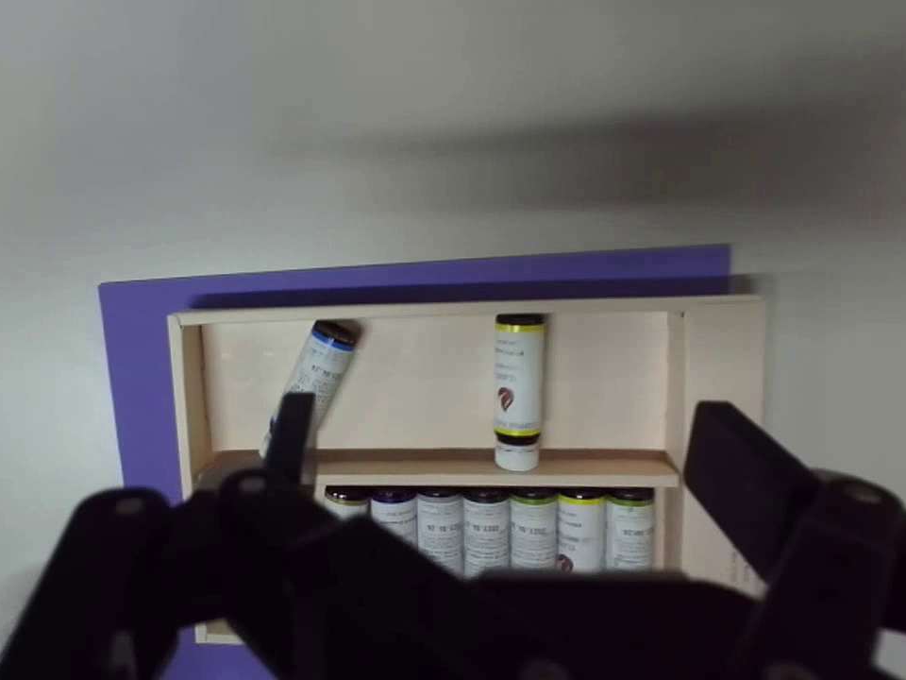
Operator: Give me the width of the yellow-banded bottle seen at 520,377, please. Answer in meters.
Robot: about 0.023m
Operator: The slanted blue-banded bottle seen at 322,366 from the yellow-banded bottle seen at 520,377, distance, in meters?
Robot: about 0.097m
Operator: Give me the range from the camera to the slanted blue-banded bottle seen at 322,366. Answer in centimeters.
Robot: about 34.4cm
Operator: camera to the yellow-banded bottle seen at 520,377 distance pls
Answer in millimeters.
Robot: about 337mm
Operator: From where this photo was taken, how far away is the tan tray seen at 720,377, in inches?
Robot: about 12.8in
